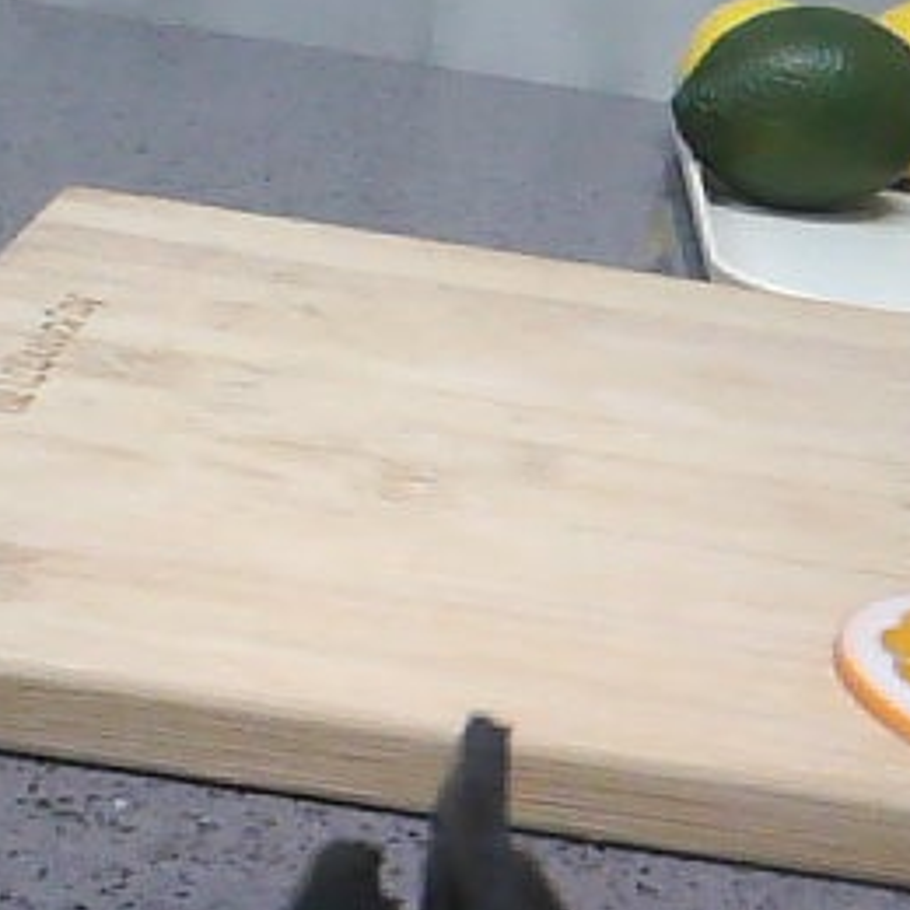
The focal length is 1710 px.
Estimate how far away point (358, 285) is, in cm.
42.2
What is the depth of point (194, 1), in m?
0.756
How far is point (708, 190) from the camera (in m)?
0.605
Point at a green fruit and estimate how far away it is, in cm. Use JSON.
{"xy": [806, 99], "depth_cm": 56.5}
